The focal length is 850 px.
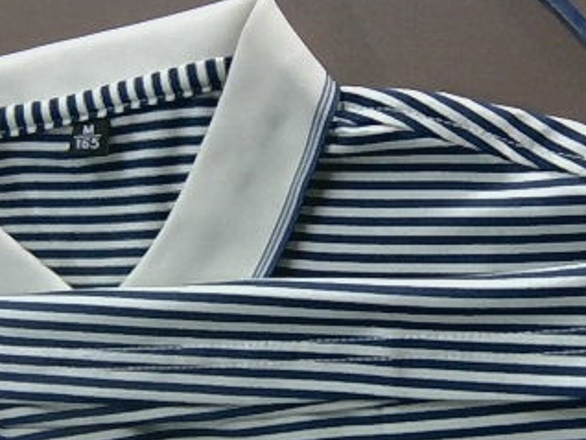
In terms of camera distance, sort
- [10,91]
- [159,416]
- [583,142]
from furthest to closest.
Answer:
[10,91]
[159,416]
[583,142]

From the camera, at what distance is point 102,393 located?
281 millimetres

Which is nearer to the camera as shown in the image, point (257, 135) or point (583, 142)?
point (583, 142)

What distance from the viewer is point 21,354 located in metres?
0.290

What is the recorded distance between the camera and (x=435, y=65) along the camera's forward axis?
0.916 feet

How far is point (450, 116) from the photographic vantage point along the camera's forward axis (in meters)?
0.267

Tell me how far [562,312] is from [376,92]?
90 millimetres

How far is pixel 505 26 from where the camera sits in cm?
27.4

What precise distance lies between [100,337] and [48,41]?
0.114 metres

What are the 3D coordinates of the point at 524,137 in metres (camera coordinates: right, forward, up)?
(0.071, 0.261, 0.026)

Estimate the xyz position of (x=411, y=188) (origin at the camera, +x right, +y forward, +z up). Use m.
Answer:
(0.038, 0.271, 0.010)

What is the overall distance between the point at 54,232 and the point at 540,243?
168 mm

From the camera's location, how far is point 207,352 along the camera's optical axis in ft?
0.902

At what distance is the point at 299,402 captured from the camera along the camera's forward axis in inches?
10.67

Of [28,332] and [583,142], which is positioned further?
[28,332]

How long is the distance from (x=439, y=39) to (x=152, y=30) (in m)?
0.097

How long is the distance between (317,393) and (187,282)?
0.189ft

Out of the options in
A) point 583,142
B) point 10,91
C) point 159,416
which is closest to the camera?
point 583,142

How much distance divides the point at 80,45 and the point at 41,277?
8.2 centimetres

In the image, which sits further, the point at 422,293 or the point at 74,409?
the point at 74,409

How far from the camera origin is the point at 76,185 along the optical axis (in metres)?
0.304

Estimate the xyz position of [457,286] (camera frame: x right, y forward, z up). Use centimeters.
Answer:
(5.0, 25.5, -2.0)

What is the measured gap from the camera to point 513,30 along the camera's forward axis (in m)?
0.273
